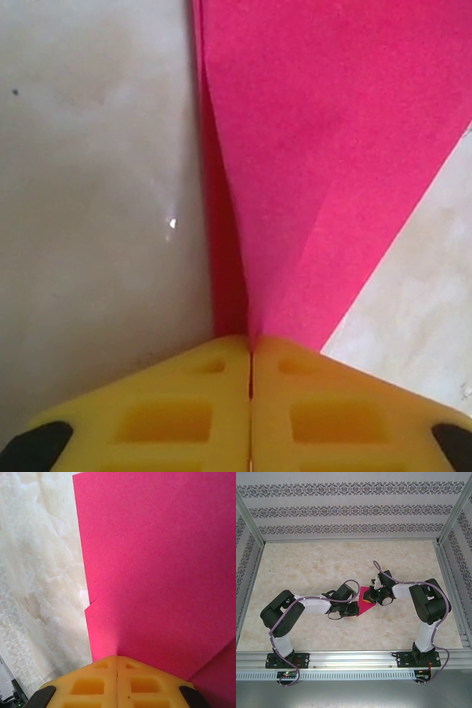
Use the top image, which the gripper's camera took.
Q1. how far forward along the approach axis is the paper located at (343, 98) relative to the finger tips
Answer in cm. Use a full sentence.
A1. The along-axis distance from the fingertips to the paper located at (343, 98) works out to 1.9 cm.

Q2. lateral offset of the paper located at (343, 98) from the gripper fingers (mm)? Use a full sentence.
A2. The horizontal offset in the image from the tool tip to the paper located at (343, 98) is 15 mm to the right.

